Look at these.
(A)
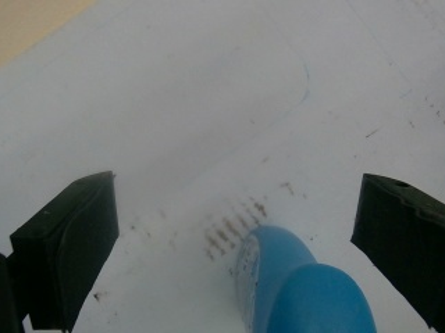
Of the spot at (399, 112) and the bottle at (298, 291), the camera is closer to the bottle at (298, 291).
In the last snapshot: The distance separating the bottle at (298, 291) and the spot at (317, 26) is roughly 26cm.
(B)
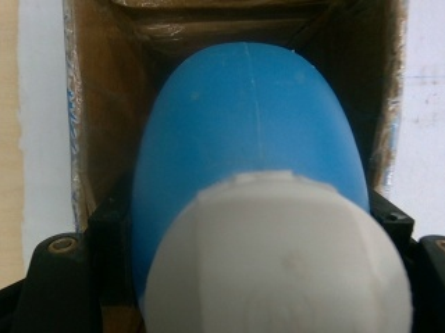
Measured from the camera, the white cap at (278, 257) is 6cm away.
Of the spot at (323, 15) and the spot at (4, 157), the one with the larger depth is the spot at (4, 157).
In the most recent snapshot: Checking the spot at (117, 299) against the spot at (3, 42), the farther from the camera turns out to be the spot at (3, 42).
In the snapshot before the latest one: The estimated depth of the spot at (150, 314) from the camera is 29cm.
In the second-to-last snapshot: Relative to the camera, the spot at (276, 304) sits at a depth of 14cm.
